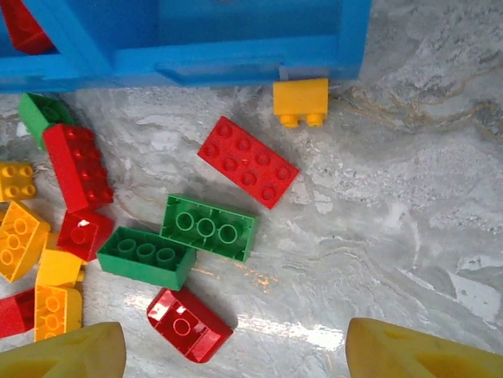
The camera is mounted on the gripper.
<question>The yellow brick located at (300, 101): which way does the rounded red brick located at (185, 325) have to move to get there, right or left?
A. right B. left</question>
<answer>A.</answer>
<question>If we drive the gripper forward 20 centimetres, do the fingertips stop short of the point where they'd be even with the rounded red brick located at (185, 325)?
A. No B. Yes</question>
<answer>A.</answer>
<question>Vertically in the frame, which direction is the yellow brick located at (300, 101) from the rounded red brick located at (185, 325): down or up?
A. down B. up</question>
<answer>B.</answer>
